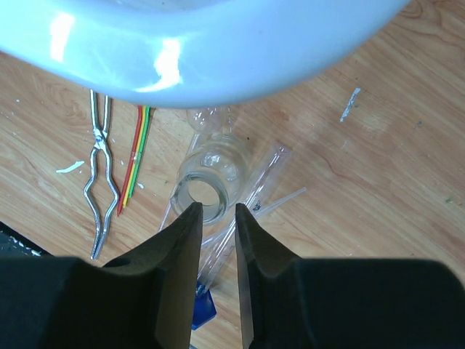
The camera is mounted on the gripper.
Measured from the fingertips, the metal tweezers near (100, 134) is 6.0 inches away.
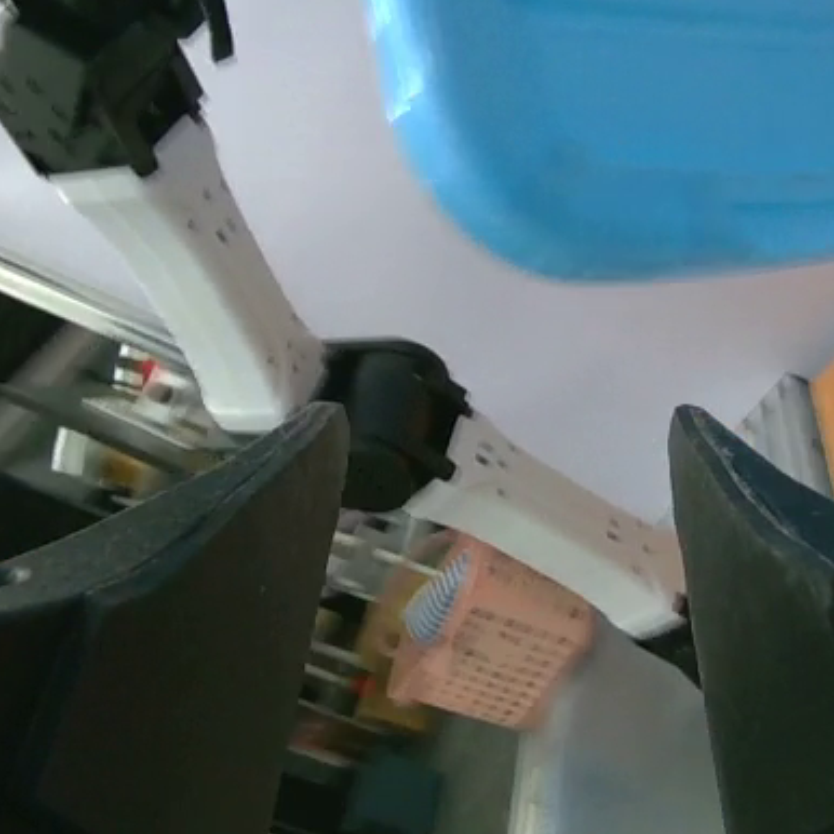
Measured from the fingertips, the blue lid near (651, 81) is 3.9 inches away.
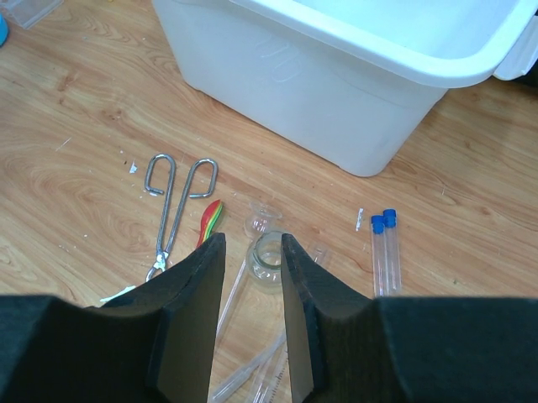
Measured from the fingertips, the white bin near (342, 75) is 6.2 inches away.
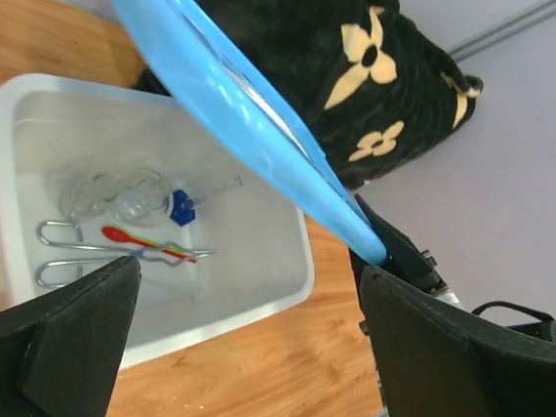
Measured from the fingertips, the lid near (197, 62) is 3.4 inches away.
